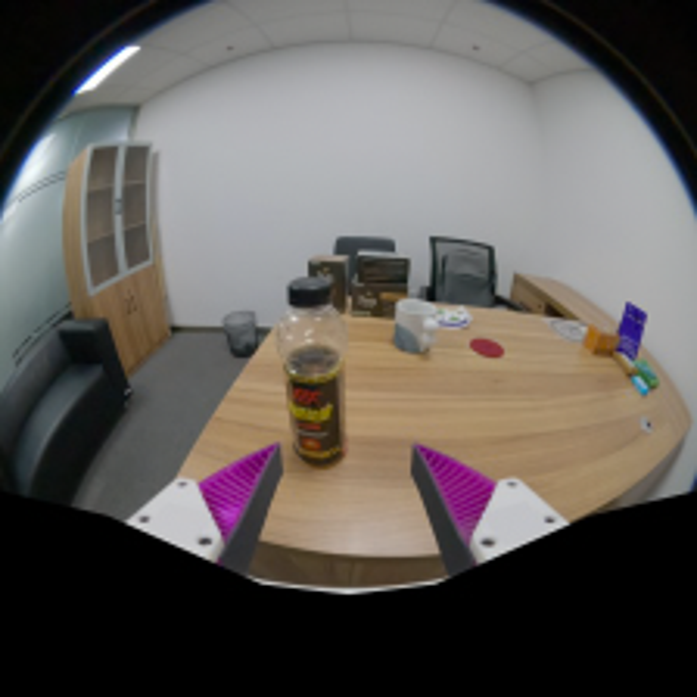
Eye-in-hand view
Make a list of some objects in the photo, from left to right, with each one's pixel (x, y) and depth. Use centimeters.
1. trash can: [241, 331]; 180.3 cm
2. plastic bottle: [312, 334]; 23.7 cm
3. dark brown box: [322, 266]; 68.7 cm
4. black office chair: [346, 247]; 161.3 cm
5. dark brown box: [368, 300]; 71.1 cm
6. dark brown box: [368, 266]; 66.6 cm
7. white mug: [415, 318]; 54.1 cm
8. white plate: [449, 318]; 75.0 cm
9. black office chair: [465, 272]; 136.5 cm
10. red coaster: [486, 346]; 61.2 cm

